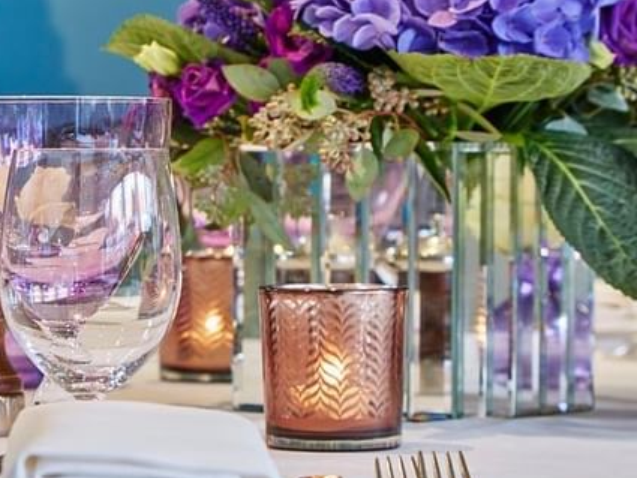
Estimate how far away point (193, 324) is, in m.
1.811
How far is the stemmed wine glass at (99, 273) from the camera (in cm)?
134.1
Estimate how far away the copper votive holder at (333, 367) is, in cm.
146.7
